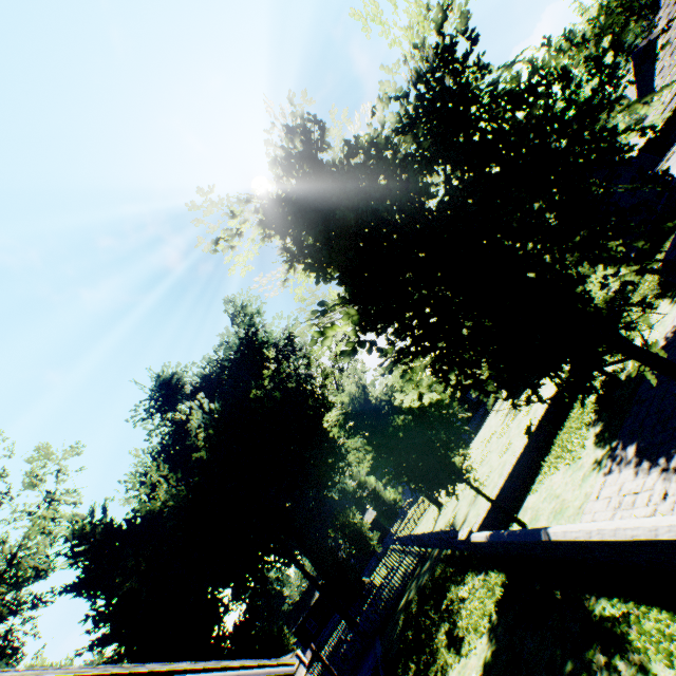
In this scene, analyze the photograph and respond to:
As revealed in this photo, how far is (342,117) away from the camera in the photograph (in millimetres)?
5102

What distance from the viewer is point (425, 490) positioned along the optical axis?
1234cm

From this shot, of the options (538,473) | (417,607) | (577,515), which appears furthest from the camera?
(417,607)

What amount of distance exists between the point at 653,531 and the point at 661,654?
149 cm

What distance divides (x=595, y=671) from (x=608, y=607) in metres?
1.01

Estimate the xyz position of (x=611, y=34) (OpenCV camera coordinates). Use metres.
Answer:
(31.28, -34.79, 38.72)

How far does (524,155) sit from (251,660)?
890 cm

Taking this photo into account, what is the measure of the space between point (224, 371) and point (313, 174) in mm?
44496

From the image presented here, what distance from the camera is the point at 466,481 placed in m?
11.7

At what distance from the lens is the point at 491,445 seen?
26812 mm

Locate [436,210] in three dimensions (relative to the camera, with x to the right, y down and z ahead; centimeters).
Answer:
(103, -133, 354)

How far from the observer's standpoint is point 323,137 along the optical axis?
5078mm

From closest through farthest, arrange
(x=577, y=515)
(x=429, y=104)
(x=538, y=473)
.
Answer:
(x=429, y=104)
(x=577, y=515)
(x=538, y=473)

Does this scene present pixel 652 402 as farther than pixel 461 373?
Yes

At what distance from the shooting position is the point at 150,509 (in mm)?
21625

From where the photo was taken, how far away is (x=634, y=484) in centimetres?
715

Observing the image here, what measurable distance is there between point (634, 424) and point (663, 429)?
4.63 ft

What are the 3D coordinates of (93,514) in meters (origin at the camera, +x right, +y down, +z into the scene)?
(-23.22, 16.80, 32.09)

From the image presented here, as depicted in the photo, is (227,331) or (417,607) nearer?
(417,607)

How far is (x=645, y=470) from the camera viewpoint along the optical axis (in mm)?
7090

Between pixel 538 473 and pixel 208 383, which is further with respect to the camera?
pixel 208 383

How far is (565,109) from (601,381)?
41.7 ft

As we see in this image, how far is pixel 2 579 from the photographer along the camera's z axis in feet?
60.8
